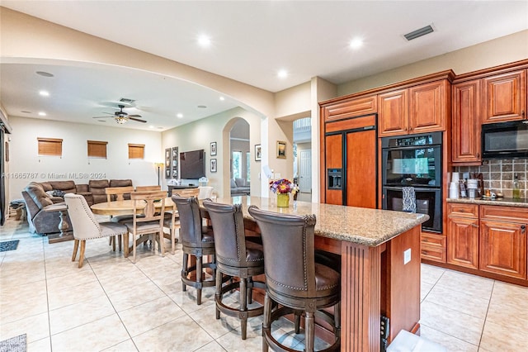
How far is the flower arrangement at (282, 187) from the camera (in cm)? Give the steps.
Endpoints: (269, 185), (298, 186)
Actual size ≈ 29.1 cm
Size in the image = √((298 - 269)² + (186 - 185)²) = 29 px
Focal length ≈ 250 px
Depth = focal length × actual size / size in the image = 250 × 29.1 / 29 = 250.9 cm
